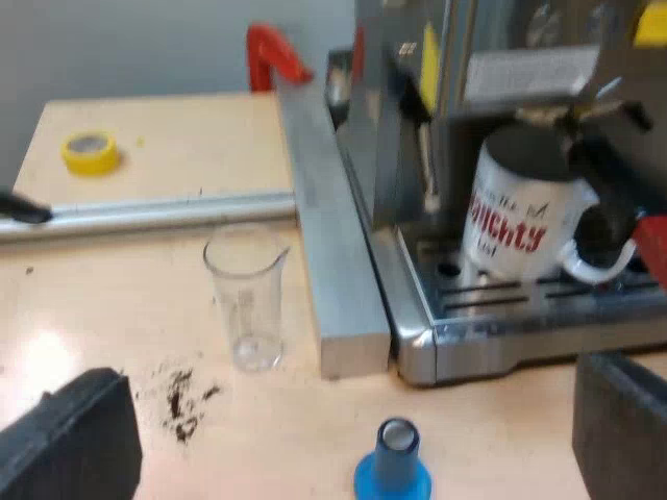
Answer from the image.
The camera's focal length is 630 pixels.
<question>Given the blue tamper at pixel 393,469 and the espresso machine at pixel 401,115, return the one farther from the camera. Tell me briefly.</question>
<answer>The espresso machine is the farther one.</answer>
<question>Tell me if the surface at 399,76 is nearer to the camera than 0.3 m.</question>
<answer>no</answer>
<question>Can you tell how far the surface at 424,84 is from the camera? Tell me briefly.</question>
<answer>I'd say 0.349 m.</answer>
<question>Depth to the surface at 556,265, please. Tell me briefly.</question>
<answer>Roughly 0.481 m from the viewpoint.</answer>
